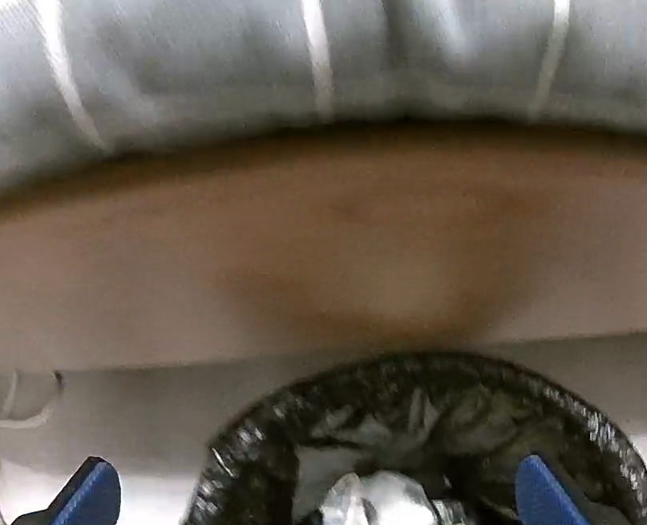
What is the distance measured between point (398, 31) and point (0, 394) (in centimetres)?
68.8

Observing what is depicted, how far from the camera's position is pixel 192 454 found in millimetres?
501

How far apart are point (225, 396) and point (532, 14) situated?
0.513 m

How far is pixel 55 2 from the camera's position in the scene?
7.4 centimetres

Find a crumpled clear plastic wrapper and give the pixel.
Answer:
[369,520]

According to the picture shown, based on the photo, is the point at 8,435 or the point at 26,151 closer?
the point at 26,151

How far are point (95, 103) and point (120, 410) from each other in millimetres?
525

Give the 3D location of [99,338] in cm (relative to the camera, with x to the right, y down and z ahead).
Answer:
(-12.0, 3.8, 24.3)

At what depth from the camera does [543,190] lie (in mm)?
149

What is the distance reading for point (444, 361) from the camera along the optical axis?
27.5 cm

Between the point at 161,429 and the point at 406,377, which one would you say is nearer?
the point at 406,377

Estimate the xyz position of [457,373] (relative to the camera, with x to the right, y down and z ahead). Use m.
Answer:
(0.078, 0.063, 0.275)

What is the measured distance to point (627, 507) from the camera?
22.5 cm

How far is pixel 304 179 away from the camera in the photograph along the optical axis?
0.144 meters

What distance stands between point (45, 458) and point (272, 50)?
0.606 m

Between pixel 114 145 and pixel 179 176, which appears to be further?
pixel 179 176

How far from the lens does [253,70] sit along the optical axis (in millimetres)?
90

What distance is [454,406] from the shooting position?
30.7 cm
